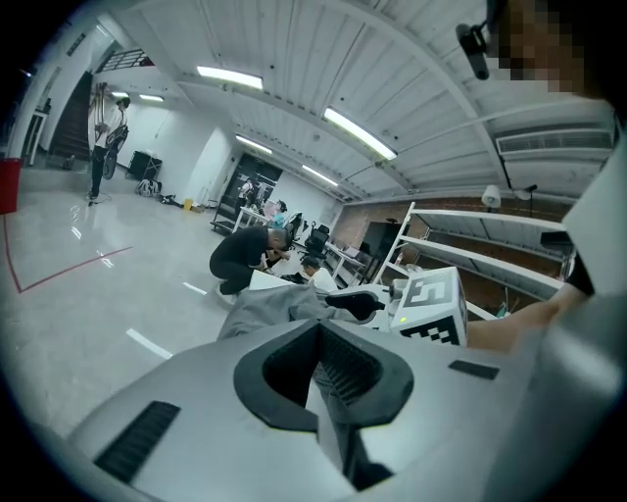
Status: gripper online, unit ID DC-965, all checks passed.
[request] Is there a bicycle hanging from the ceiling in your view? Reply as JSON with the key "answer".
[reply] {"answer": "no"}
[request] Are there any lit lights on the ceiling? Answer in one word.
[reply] Yes
[request] Which one is closer to the lens, the garment @ x=270, y=304 or the point at x=317, y=149, in this image? Answer in a sentence.
[reply] Depth-wise, of the garment @ x=270, y=304 and the point at x=317, y=149, the nearer is the garment @ x=270, y=304.
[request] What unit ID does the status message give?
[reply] The unit ID is DC-965.
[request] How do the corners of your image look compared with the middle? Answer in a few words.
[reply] Dark and vignetted
[request] Between the garment @ x=270, y=304 and the point at x=383, y=129, how far is it? Give it in m. Answer in a sentence.
[reply] The garment @ x=270, y=304 lies at a distance from the point at x=383, y=129 of about 2.81 metres.
